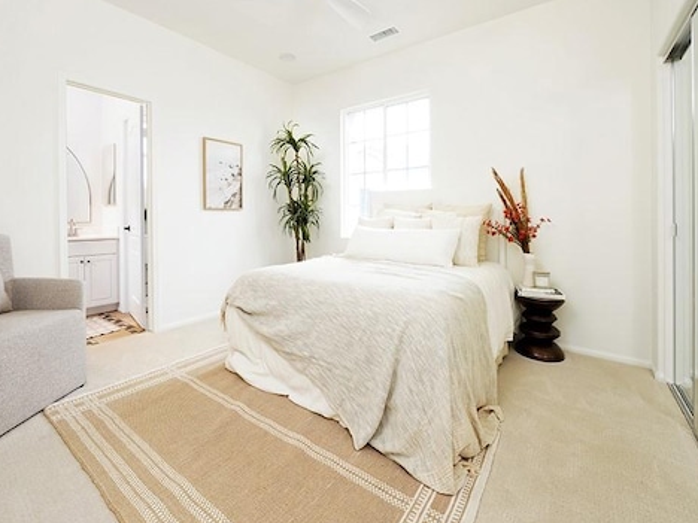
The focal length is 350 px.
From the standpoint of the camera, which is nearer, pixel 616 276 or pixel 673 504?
pixel 673 504

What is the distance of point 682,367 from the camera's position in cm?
247

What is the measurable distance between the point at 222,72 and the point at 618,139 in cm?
372

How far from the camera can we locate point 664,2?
2160mm

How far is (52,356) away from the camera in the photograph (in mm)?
1849

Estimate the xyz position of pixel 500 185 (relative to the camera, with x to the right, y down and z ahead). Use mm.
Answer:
(1279, -692, 3090)

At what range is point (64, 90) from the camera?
2341 millimetres

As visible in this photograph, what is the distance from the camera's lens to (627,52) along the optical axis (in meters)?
2.68

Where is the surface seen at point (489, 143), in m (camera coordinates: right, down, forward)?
(1.26, -1.11, 3.22)

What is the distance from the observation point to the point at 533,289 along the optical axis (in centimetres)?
292

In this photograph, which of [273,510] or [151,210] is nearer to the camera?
[273,510]

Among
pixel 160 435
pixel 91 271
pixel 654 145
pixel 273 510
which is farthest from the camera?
pixel 91 271

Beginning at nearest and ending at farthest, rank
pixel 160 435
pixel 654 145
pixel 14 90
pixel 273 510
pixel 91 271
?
pixel 273 510, pixel 160 435, pixel 14 90, pixel 654 145, pixel 91 271

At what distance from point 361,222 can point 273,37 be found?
2073mm

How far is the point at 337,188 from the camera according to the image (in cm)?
418

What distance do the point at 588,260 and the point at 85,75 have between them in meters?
4.32

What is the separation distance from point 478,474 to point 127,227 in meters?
3.79

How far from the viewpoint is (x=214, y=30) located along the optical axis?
3016 mm

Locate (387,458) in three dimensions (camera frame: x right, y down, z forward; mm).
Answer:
(151, 862, 1683)

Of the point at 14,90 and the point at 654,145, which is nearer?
the point at 14,90

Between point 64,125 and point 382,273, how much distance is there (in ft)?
8.76

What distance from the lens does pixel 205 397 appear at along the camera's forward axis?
6.82ft

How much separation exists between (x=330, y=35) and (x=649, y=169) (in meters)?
2.86
